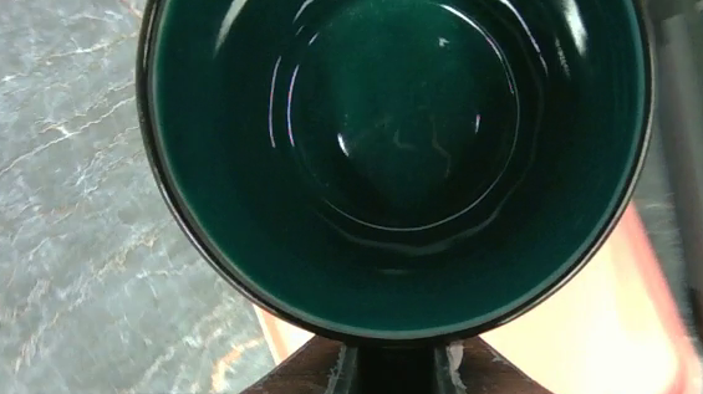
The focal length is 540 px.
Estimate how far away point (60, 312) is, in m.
0.351
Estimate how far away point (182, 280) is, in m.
0.340
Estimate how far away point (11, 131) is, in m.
0.355
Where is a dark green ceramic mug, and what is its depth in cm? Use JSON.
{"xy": [395, 81], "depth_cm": 12.7}
